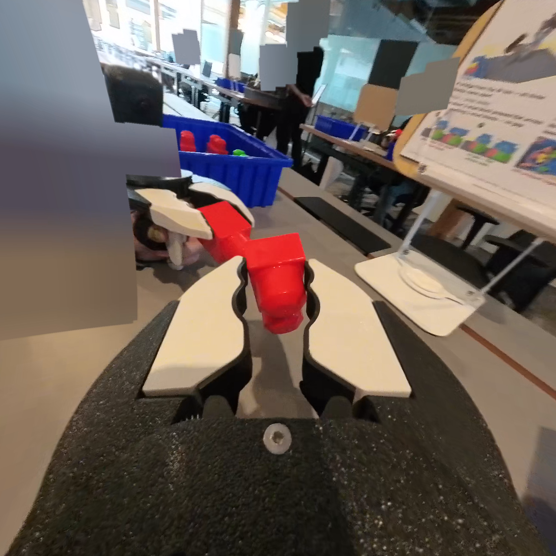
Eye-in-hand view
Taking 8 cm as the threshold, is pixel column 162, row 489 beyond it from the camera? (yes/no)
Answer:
no
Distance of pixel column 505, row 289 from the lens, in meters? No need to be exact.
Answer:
1.12
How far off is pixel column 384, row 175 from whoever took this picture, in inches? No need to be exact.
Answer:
65
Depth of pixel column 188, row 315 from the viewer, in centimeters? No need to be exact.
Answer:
9
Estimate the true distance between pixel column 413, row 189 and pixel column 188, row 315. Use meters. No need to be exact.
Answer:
2.35
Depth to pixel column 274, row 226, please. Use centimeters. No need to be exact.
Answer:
46
